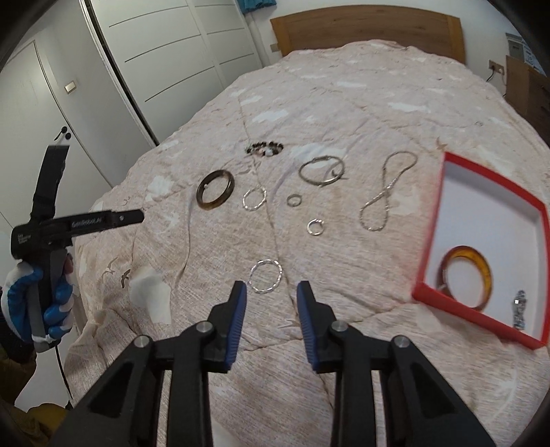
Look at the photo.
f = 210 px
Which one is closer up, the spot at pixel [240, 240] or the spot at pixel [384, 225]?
spot at pixel [384, 225]
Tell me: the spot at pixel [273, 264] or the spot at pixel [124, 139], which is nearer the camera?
spot at pixel [273, 264]
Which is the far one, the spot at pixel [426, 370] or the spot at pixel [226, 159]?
spot at pixel [226, 159]
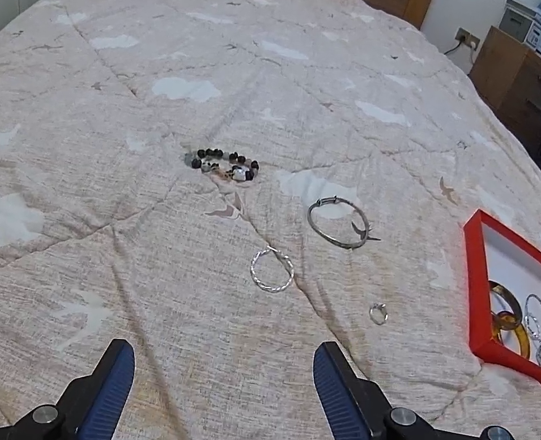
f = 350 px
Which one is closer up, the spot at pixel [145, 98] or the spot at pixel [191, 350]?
spot at pixel [191, 350]
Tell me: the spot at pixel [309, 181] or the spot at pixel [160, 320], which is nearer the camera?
spot at pixel [160, 320]
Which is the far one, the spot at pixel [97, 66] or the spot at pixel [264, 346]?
spot at pixel [97, 66]
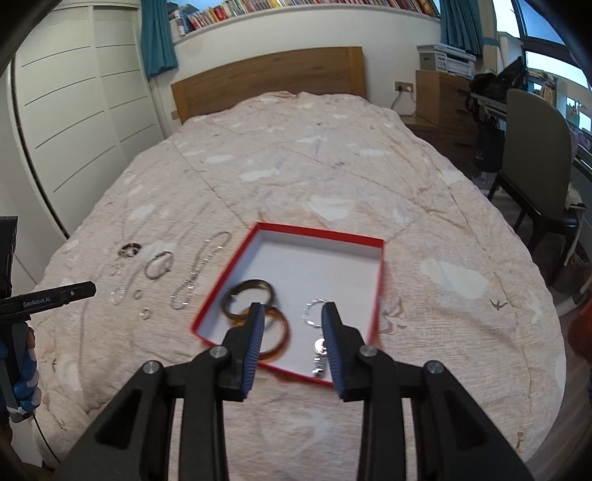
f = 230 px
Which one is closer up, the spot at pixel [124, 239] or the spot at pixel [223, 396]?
spot at pixel [223, 396]
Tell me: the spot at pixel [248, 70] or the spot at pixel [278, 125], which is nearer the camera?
spot at pixel [278, 125]
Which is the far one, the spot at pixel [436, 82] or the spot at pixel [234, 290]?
spot at pixel [436, 82]
